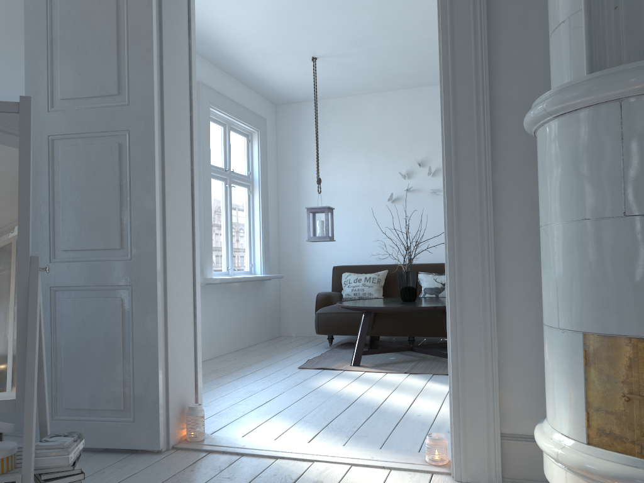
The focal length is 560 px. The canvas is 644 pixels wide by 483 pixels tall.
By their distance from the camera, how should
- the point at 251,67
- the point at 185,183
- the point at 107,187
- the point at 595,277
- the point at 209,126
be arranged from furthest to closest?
the point at 251,67 → the point at 209,126 → the point at 185,183 → the point at 107,187 → the point at 595,277

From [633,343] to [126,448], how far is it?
2.13 m

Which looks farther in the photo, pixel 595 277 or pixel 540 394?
pixel 540 394

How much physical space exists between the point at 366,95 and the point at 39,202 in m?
4.50

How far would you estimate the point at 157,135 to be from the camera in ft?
8.47

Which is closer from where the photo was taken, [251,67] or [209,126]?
[209,126]

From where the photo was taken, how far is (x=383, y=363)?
4676 mm

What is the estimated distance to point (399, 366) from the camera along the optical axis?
4.51 meters

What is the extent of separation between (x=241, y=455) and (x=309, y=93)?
4754mm

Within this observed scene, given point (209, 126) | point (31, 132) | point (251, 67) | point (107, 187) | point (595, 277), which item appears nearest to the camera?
point (595, 277)

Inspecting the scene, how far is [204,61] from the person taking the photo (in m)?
5.23

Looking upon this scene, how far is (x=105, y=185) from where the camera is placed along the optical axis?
2593 mm

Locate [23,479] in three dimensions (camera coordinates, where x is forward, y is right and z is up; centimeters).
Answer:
(183, -98, -75)

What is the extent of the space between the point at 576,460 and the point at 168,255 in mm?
1880

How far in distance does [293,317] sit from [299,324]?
0.11m

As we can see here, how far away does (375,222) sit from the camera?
6.38 metres

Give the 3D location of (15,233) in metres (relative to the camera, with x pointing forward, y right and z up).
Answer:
(2.01, -1.10, 0.07)

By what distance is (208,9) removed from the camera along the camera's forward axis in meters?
4.26

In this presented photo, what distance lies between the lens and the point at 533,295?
210 centimetres

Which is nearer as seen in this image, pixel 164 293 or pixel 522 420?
pixel 522 420

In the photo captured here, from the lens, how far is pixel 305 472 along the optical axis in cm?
226

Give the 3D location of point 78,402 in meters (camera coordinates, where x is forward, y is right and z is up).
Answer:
(2.60, -1.13, -0.70)

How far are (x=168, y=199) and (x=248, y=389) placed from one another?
1694 millimetres
